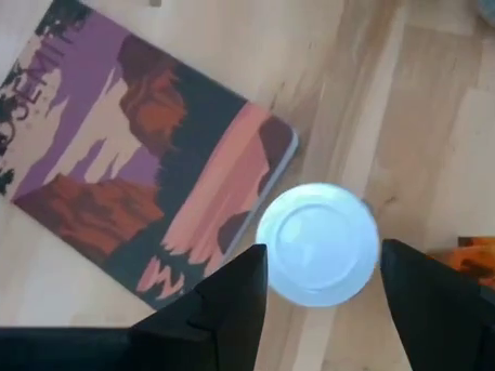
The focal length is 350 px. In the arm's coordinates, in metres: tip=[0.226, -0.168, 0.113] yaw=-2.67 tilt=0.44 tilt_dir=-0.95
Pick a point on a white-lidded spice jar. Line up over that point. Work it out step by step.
White-lidded spice jar: at (317, 243)
Spot straight below the gripper: (321, 254)
Gap right in the image ≈ -0.001 m
Gap up in the image ≈ 0.004 m
Image right, in the arm's axes = (cos(yaw), sin(yaw)) = (cos(-2.67), sin(-2.67)) = (-0.891, -0.454)
Image up, in the arm's axes = (-sin(yaw), cos(yaw)) = (0.454, -0.891)
Move = gap right × image right + gap up × image up = -0.001 × (-0.891, -0.454) + 0.004 × (0.454, -0.891) = (0.003, -0.003) m
New position = tip + move = (0.226, -0.168) + (0.003, -0.003) = (0.229, -0.171) m
Length of the move = √(0.003² + (-0.003)²) = 0.004 m
Already lined up (within 0.02 m)? 0.004 < 0.02, so yes
